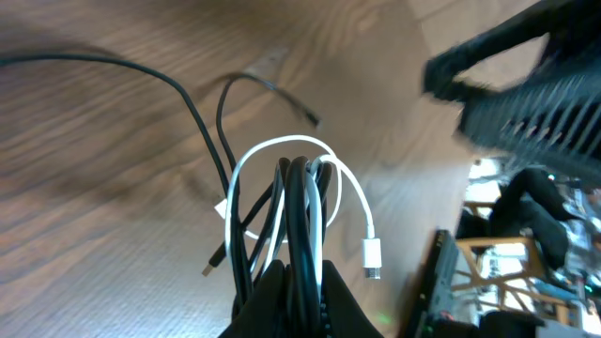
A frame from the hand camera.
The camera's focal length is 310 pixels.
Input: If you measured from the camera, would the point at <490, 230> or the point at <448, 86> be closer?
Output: the point at <448, 86>
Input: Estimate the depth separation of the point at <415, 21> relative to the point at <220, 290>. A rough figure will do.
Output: 0.44 meters
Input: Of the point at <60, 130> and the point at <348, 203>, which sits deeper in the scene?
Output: the point at <348, 203>
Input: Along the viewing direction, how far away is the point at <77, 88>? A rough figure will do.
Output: 0.23 meters
